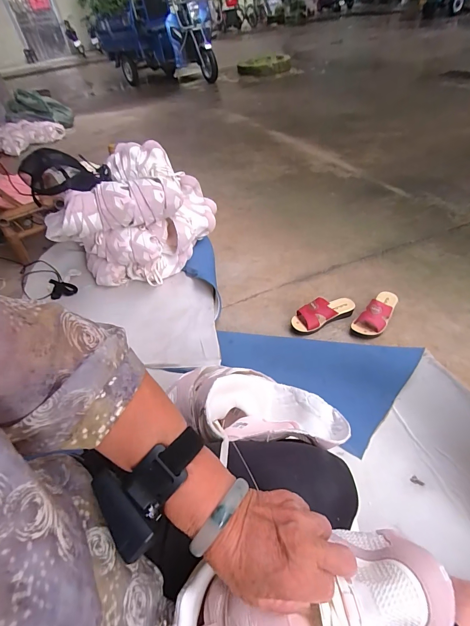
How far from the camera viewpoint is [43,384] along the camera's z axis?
0.23m

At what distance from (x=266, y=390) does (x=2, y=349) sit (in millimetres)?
414

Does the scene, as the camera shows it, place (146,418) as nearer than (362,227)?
Yes

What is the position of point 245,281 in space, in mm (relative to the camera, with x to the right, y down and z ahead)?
(42, -121, 1223)

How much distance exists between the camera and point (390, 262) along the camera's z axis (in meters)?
1.26

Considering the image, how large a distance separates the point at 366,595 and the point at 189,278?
3.336 feet

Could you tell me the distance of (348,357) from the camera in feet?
2.76

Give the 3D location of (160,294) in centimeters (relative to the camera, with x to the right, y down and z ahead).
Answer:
(-27.0, -6.9, 115.8)

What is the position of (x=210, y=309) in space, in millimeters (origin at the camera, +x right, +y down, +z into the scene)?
(-82, -12, 1054)

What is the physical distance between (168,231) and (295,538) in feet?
3.67

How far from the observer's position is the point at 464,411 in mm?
724

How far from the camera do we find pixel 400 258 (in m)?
1.28

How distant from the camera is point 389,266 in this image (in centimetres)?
123.8

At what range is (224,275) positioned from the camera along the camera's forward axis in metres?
1.26

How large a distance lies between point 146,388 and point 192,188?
1121 millimetres

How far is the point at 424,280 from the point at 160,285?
97.9cm

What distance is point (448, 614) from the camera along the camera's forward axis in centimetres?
25.6

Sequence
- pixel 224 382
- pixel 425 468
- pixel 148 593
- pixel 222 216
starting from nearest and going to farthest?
pixel 148 593
pixel 224 382
pixel 425 468
pixel 222 216

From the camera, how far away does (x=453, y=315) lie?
1.03 metres

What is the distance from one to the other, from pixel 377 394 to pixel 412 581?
57.4 cm

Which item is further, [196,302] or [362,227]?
[362,227]

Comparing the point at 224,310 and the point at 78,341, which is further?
the point at 224,310

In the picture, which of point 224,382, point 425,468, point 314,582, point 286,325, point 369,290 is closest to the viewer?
point 314,582
